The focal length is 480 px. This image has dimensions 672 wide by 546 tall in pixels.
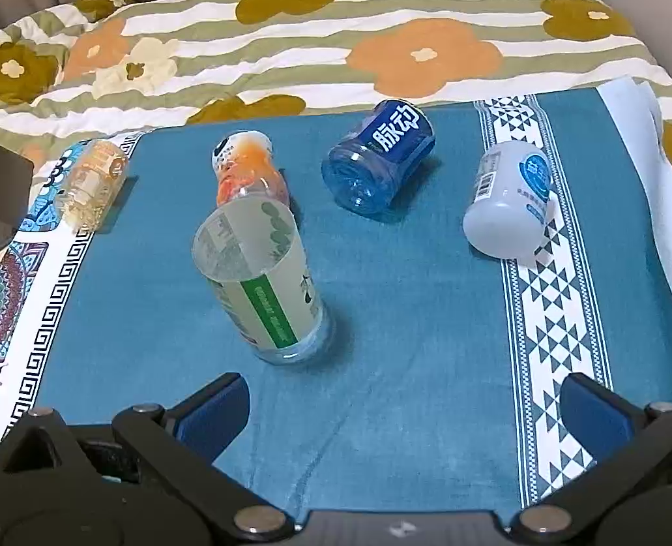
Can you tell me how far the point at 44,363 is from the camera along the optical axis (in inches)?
14.92

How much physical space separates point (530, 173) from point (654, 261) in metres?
0.127

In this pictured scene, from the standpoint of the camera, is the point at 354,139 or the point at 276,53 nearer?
the point at 354,139

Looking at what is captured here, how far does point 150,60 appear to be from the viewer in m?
1.053

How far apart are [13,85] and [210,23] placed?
0.590m

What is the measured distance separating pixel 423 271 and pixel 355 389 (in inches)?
4.15

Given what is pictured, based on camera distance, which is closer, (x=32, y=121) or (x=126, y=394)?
(x=126, y=394)

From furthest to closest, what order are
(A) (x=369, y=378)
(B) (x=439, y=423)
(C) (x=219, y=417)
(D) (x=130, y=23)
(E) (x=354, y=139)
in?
(D) (x=130, y=23)
(E) (x=354, y=139)
(A) (x=369, y=378)
(B) (x=439, y=423)
(C) (x=219, y=417)

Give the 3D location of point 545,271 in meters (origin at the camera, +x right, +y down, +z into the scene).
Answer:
(0.158, -0.001, 0.343)

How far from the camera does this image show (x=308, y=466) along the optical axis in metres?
0.297

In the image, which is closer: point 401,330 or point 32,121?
point 401,330

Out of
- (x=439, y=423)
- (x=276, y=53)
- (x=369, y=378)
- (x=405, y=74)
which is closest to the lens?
(x=439, y=423)

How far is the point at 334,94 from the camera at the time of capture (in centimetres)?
81.7

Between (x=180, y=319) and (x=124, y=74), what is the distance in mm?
924

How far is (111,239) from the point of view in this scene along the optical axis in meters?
0.447

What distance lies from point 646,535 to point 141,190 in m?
0.512

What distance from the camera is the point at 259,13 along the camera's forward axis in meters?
1.044

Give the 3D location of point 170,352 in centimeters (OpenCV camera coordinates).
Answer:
(-13.1, 6.2, 36.4)

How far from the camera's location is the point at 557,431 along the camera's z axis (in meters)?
0.276

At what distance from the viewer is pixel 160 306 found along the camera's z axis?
15.38 inches

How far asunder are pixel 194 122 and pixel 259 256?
27.02 inches

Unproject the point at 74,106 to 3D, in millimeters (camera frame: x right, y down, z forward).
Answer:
(-631, -381, 985)

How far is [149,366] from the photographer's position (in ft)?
1.181
